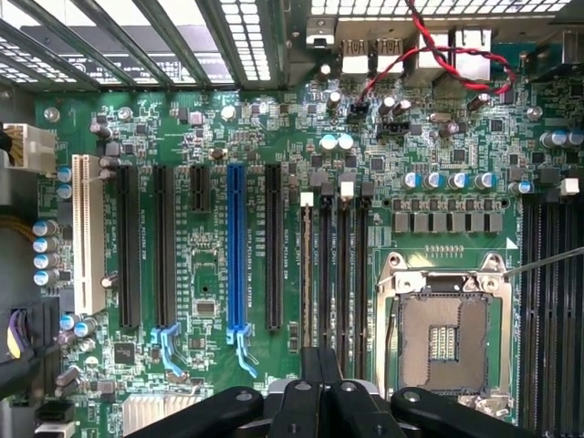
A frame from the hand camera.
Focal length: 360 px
[INFO] measured depth of pixel column 443, row 335: 0.204 m
[INFO] camera-to-pixel column 119, row 249 distance: 0.198 m
[INFO] pixel column 118, row 170 distance to camera: 0.193 m
[INFO] pixel column 163, row 92 z-depth: 0.202 m
[INFO] measured distance pixel column 118, row 170 to pixel column 579, row 121: 0.258 m
[INFO] depth to pixel column 245, row 270: 0.202 m
